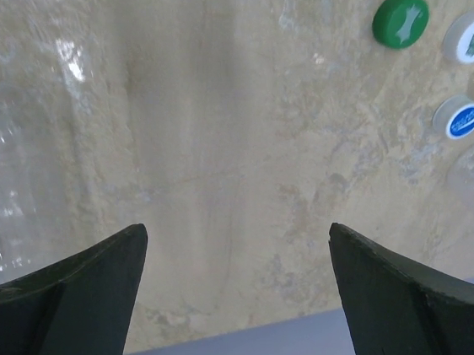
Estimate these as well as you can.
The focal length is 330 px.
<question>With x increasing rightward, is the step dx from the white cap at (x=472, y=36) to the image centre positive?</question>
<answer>no</answer>
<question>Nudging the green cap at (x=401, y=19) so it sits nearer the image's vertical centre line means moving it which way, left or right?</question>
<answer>left</answer>
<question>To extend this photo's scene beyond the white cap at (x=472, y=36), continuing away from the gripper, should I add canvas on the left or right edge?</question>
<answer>right</answer>
